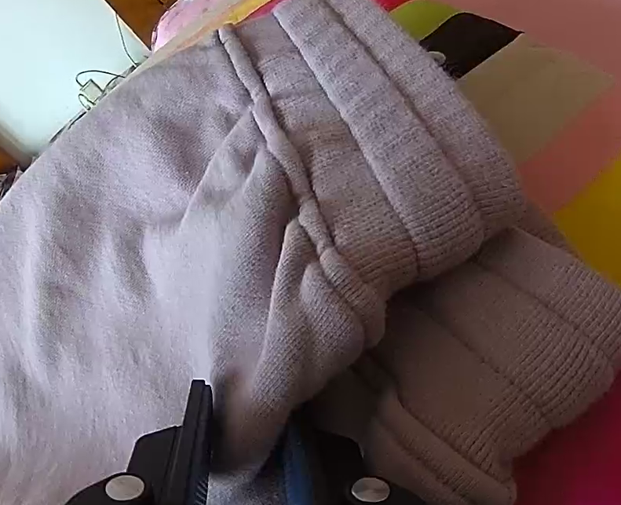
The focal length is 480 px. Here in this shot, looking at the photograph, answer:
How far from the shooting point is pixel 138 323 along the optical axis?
0.14 m

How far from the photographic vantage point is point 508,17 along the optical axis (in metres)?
0.36

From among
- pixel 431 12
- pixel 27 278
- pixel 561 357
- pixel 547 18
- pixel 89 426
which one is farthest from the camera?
pixel 547 18

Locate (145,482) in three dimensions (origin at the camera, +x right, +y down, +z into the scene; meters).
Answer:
(-0.027, 0.039, 0.072)

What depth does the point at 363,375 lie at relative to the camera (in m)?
0.11

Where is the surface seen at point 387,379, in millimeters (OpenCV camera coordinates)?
(18, 29, 109)

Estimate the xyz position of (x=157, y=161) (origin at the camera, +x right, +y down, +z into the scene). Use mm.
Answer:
(-51, -32, 158)

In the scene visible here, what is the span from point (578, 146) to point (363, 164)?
79 millimetres

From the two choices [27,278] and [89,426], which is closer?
[89,426]

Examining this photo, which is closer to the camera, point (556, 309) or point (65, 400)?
point (556, 309)

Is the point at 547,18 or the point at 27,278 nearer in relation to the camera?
the point at 27,278

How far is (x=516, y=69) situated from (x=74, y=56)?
60.28 inches

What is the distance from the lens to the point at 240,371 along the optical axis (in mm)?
105

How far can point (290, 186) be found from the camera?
4.65 inches

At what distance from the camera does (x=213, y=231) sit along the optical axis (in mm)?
129

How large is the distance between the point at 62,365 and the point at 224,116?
10.1 cm

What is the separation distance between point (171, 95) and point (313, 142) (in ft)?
0.24

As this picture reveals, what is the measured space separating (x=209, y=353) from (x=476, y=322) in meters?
0.06

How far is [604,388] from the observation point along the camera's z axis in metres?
0.09

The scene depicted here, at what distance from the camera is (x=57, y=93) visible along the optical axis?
1.38m

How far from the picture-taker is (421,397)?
0.10m

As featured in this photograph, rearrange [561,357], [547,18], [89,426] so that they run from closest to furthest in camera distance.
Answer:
[561,357] → [89,426] → [547,18]

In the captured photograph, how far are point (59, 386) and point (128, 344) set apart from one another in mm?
36
